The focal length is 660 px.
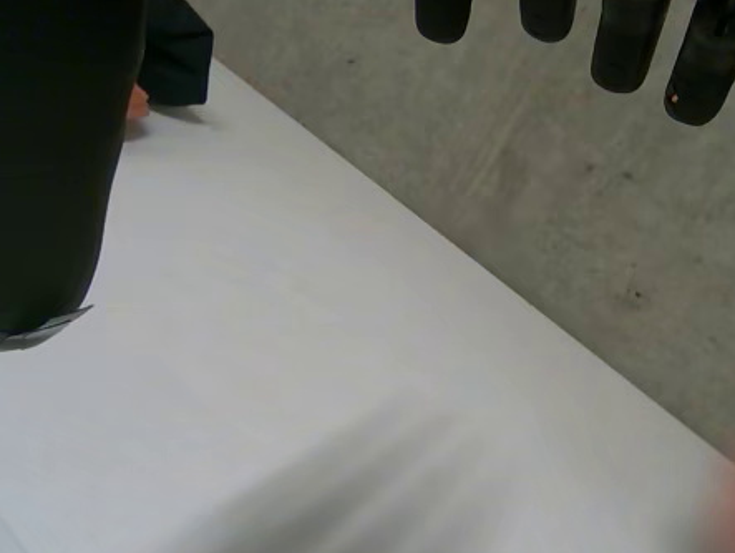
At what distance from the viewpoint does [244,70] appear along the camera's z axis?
2.842 feet

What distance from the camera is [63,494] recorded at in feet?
0.898

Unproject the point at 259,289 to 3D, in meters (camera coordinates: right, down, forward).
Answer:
(-0.074, 0.009, 0.460)

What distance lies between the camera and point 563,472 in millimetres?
451

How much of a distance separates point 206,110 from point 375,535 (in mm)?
514

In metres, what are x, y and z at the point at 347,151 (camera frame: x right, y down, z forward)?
(-0.023, -0.151, 0.798)

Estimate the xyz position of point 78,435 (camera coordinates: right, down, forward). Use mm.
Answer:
(-127, 70, 299)

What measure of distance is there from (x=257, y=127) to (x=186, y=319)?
0.394 meters

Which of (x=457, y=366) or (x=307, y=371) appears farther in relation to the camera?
(x=457, y=366)

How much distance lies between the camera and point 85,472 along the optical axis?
286 mm

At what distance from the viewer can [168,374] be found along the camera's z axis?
356mm

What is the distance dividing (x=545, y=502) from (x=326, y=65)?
0.579m

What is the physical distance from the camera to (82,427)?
0.997ft

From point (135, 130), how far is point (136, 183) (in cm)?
9.9

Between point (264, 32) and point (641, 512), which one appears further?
point (264, 32)

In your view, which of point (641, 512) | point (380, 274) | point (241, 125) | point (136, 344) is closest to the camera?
point (136, 344)

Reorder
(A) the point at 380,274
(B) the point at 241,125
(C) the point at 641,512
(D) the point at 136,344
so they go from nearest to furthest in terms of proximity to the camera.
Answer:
(D) the point at 136,344, (C) the point at 641,512, (A) the point at 380,274, (B) the point at 241,125

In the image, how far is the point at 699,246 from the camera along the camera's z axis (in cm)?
59.9

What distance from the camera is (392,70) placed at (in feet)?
2.456

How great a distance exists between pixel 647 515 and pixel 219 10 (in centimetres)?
77.8

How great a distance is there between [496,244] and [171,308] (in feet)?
1.337

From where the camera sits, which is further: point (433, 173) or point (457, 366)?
point (433, 173)

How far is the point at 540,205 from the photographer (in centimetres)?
67.9
